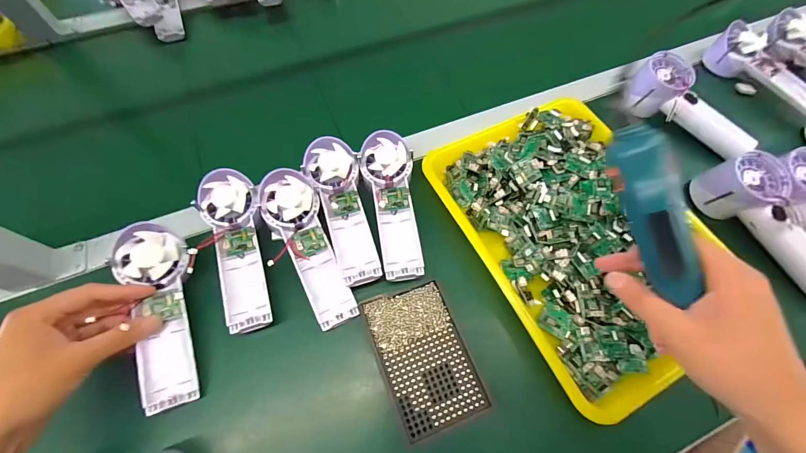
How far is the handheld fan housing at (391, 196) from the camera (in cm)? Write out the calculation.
Edges: (382, 130), (399, 281)
True size ≈ 17.4 cm
Apparent size = √((399 - 382)² + (281 - 130)²) = 152 px
Focal length ≈ 340 px
Depth = focal length × true size / apparent size = 340 × 17.4 / 152 = 38.9 cm
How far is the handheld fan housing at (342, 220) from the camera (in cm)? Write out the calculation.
Edges: (319, 137), (374, 281)
True size ≈ 17.3 cm
Apparent size = √((374 - 319)² + (281 - 137)²) = 154 px
Depth = focal length × true size / apparent size = 340 × 17.3 / 154 = 38.2 cm
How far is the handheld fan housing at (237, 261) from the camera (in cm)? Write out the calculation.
Edges: (221, 168), (242, 333)
True size ≈ 17.9 cm
Apparent size = √((242 - 221)² + (333 - 168)²) = 166 px
Depth = focal length × true size / apparent size = 340 × 17.9 / 166 = 36.7 cm
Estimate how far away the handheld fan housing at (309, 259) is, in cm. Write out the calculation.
Edges: (272, 170), (347, 320)
True size ≈ 18.2 cm
Apparent size = √((347 - 272)² + (320 - 170)²) = 168 px
Depth = focal length × true size / apparent size = 340 × 18.2 / 168 = 36.8 cm
